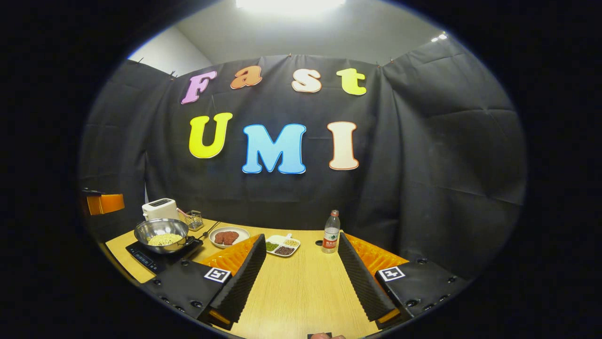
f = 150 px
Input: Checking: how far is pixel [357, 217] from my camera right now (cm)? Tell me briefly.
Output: Pixel [357, 217] has a depth from the camera of 83.2 centimeters.
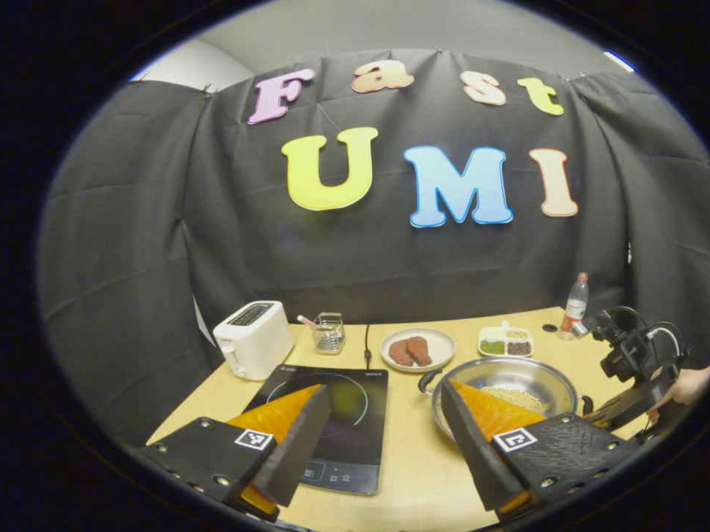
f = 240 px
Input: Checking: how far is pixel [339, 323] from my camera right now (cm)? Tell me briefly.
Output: Pixel [339, 323] has a depth from the camera of 72.3 centimeters.
